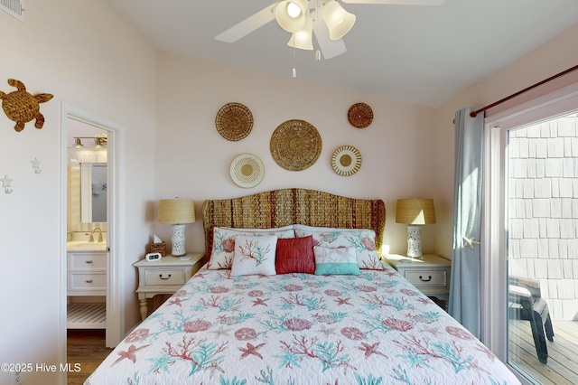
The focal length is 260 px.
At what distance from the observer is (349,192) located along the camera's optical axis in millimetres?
2975

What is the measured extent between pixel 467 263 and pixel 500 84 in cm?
144

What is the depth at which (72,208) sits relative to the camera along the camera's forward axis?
10.4 feet

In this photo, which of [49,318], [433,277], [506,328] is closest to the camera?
[49,318]

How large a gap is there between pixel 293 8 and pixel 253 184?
1.96m

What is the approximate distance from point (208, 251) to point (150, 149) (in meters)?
1.30

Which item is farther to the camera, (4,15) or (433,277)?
(433,277)

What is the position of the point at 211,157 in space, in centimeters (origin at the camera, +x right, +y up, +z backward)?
(-87, 39, -299)

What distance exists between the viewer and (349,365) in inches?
43.2

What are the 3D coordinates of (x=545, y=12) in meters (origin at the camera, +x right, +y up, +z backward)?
(1.42, 1.00, -1.46)

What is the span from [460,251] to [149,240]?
10.2 feet

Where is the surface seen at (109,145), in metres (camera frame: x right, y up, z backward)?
(-1.64, 0.43, -2.42)

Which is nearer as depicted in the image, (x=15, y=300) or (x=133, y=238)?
(x=15, y=300)

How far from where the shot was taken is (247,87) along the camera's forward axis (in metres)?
3.00

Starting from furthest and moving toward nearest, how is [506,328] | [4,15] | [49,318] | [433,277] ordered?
[433,277] > [506,328] > [49,318] > [4,15]

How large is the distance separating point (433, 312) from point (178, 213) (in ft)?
7.63

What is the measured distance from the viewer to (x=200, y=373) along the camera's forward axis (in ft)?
3.50

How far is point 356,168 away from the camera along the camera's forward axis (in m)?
2.96

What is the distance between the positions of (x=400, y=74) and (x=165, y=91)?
2.50 m

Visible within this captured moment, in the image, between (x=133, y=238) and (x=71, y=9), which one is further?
(x=133, y=238)

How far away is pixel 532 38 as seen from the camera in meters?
1.65

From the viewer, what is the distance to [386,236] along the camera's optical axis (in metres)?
3.00

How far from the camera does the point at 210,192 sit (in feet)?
9.84
